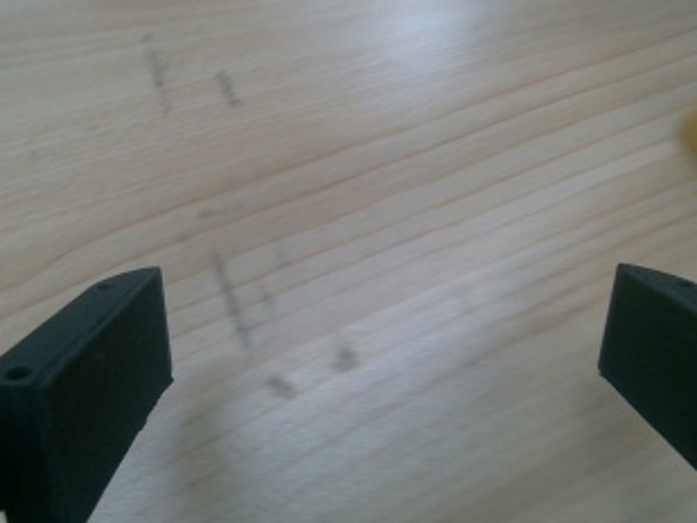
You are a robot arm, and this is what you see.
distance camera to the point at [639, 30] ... 17.2 centimetres
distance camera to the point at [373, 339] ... 12.0 centimetres
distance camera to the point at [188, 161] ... 14.1 centimetres
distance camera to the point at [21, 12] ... 17.2 centimetres
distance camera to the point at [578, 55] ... 16.5 centimetres
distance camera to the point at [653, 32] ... 17.2 centimetres
